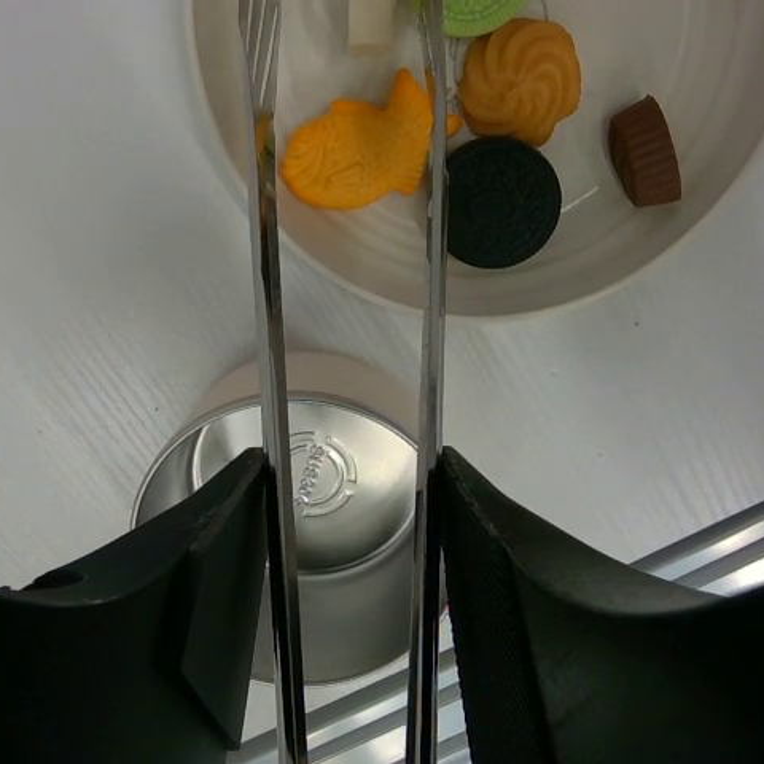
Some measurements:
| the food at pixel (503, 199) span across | 3.9 cm |
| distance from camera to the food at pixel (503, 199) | 21.7 cm |
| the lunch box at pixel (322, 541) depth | 27.8 cm |
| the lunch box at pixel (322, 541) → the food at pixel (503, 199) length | 16.2 cm |
